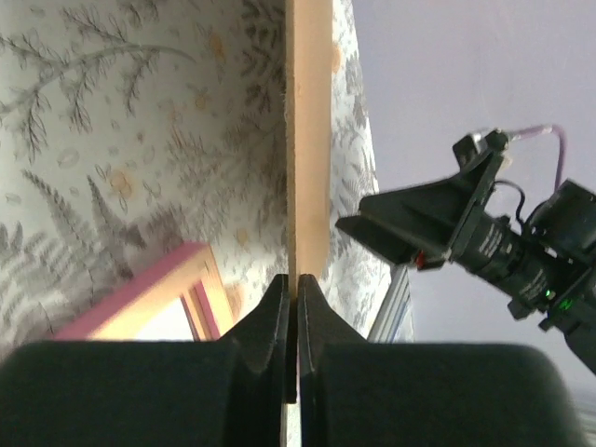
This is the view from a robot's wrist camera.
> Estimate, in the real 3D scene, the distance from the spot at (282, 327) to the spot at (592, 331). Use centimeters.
about 36.4 cm
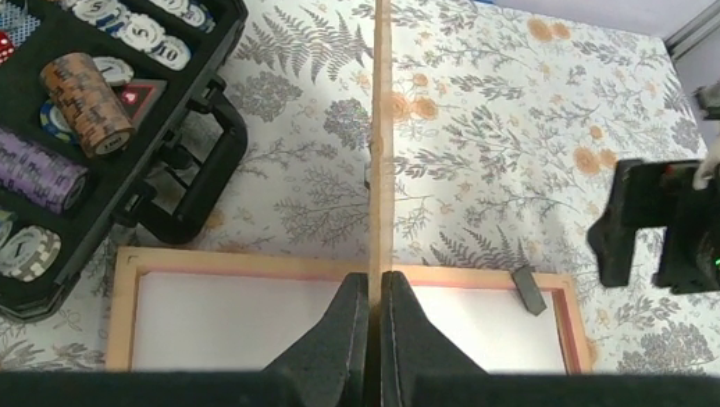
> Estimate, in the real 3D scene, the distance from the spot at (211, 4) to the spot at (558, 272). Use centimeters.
about 44.4 cm
